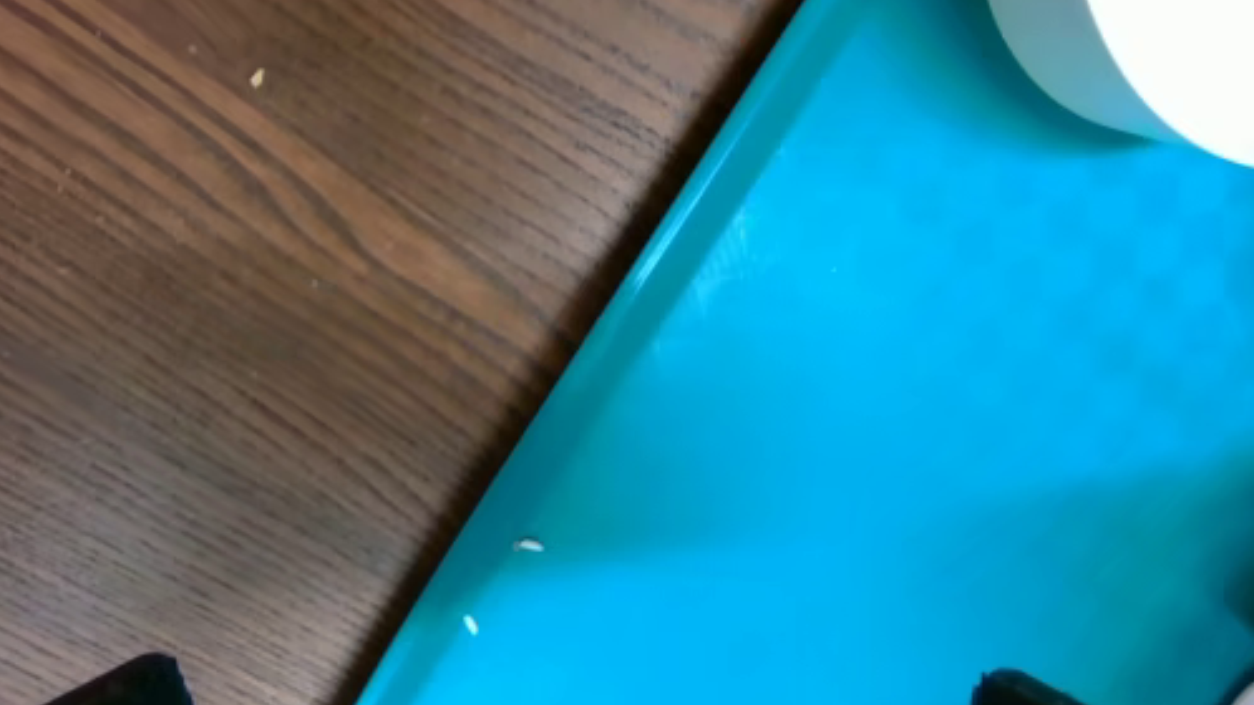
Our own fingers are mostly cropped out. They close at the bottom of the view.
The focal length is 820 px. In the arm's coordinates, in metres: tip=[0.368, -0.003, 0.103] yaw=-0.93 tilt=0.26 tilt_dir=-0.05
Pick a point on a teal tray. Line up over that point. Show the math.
Teal tray: pixel (958, 434)
Where the gripper would land: (503, 437)
Offset right in the picture ≈ 0.118 m
Offset up in the picture ≈ -0.002 m
Picture right, in the arm's axes = (cos(yaw), sin(yaw)) = (cos(-0.93), sin(-0.93)) = (0.598, -0.802)
Picture up, in the arm's axes = (-sin(yaw), cos(yaw)) = (0.802, 0.598)
Move = offset right × picture right + offset up × picture up = 0.118 × (0.598, -0.802) + (-0.002) × (0.802, 0.598) = (0.069, -0.096) m
Goal = tip + move = (0.368, -0.003) + (0.069, -0.096) = (0.437, -0.099) m
Length of the move = √(0.069² + (-0.096)²) = 0.118 m
Lined up before moving (within 0.02 m)? 0.118 ≥ 0.02, so no
